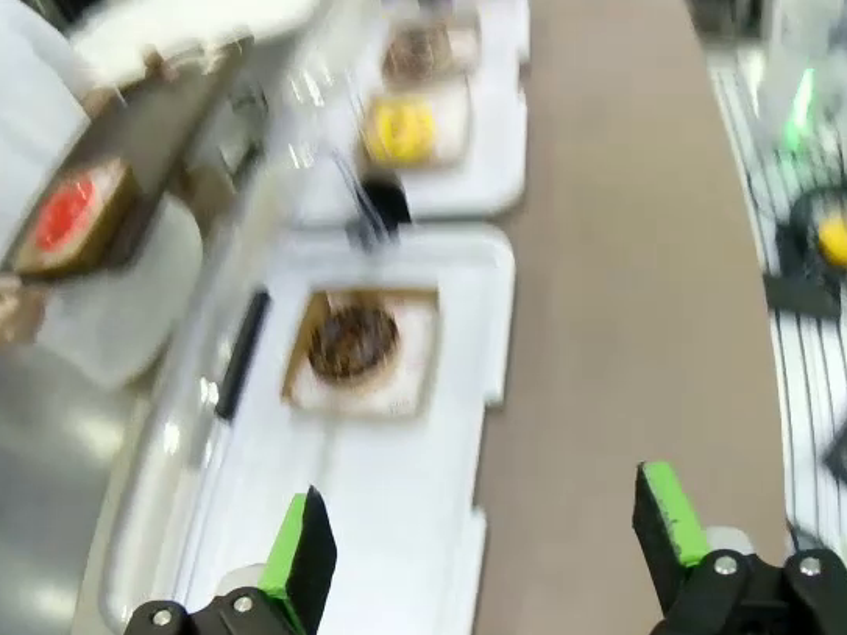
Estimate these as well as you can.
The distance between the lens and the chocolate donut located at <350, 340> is 54 centimetres.
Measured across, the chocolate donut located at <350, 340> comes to 9 centimetres.
